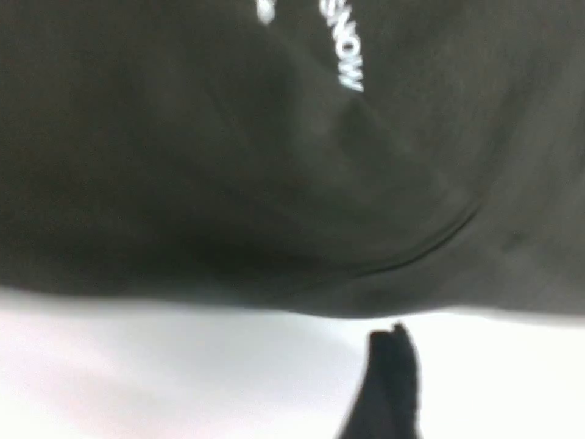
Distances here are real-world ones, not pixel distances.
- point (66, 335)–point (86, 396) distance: 24 mm
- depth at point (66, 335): 204 mm
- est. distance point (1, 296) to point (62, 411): 47 mm
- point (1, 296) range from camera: 200 mm
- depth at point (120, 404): 208 mm
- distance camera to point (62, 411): 206 mm
